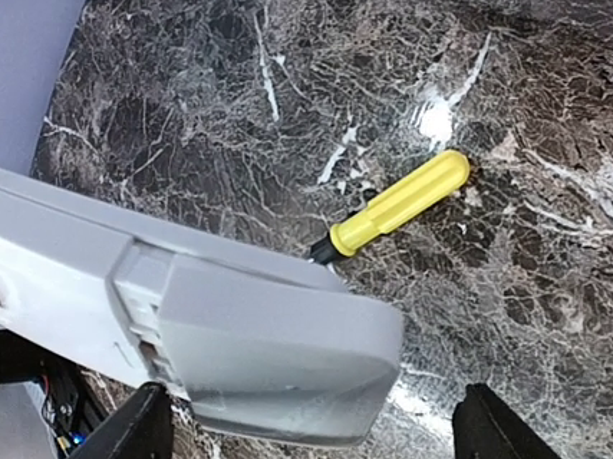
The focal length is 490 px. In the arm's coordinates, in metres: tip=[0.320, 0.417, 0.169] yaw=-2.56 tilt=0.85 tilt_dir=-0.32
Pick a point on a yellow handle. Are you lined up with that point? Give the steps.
Yellow handle: at (440, 175)
Where the gripper would land if lowered straight down: (315, 411)
Gap right in the image: about -0.025 m (measured in the arm's xy plane; from this camera angle, the point appears right of the landing spot)
Gap up in the image: about 0.069 m
Image right, in the arm's axes = (cos(yaw), sin(yaw)) = (cos(-2.56), sin(-2.56)) = (-0.836, -0.549)
Image up, in the arm's axes = (-sin(yaw), cos(yaw)) = (0.549, -0.836)
Move = gap right * image right + gap up * image up = -0.025 * (-0.836, -0.549) + 0.069 * (0.549, -0.836) = (0.059, -0.044) m
Goal = tip + move = (0.320, 0.417) + (0.059, -0.044) = (0.379, 0.373) m
Distance to move = sqrt(0.059^2 + (-0.044)^2) = 0.074 m
Lined up (within 0.02 m)? 0.074 >= 0.02, so no
